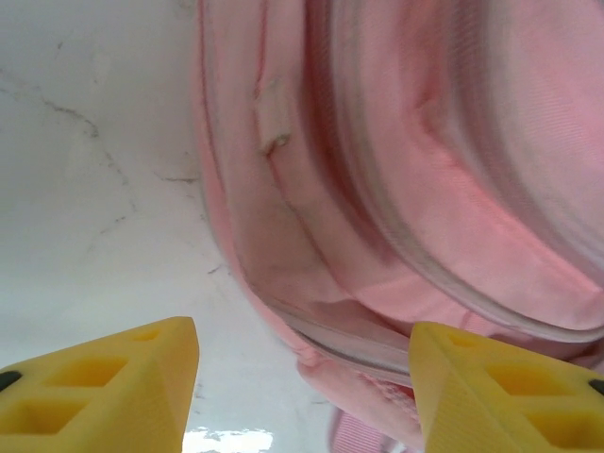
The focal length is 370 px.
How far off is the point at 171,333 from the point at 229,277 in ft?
0.257

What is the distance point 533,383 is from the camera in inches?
2.68

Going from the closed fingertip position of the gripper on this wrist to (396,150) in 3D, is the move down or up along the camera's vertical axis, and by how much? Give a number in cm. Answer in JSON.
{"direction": "up", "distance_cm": 5.3}

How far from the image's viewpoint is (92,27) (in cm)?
12.9

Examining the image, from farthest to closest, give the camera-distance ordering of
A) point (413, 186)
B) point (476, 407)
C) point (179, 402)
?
point (413, 186) > point (179, 402) > point (476, 407)

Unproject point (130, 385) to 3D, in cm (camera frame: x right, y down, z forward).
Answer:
(-2.9, 2.7, 6.2)

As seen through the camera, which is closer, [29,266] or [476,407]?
[476,407]

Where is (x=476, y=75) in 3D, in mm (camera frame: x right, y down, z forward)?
(49, -42, 101)

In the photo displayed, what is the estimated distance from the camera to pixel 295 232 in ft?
0.437

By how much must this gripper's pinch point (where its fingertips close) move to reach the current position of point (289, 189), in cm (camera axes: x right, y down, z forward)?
(-0.5, -4.3, 3.4)

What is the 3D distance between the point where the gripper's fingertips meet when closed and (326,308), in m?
0.043

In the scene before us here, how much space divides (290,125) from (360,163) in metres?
0.027

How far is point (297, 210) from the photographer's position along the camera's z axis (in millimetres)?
131

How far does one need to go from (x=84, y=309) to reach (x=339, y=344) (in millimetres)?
94

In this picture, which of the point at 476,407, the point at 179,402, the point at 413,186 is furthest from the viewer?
the point at 413,186

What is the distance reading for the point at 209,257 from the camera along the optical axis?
154 millimetres

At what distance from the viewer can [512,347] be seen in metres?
0.075

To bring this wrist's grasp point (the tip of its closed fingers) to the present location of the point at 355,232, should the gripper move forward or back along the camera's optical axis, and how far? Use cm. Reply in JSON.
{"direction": "forward", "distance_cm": 3.4}

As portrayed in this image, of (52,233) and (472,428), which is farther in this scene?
(52,233)

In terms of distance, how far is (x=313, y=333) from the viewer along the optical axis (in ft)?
0.442

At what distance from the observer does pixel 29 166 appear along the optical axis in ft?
0.401

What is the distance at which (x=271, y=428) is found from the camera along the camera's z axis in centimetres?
17.2

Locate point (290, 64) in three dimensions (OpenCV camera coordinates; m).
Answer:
(-0.003, -0.053, 0.121)

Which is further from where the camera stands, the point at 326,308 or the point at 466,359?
the point at 326,308

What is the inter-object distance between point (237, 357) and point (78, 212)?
87 mm

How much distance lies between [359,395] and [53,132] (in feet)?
0.518

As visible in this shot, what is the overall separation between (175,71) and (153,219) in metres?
0.059
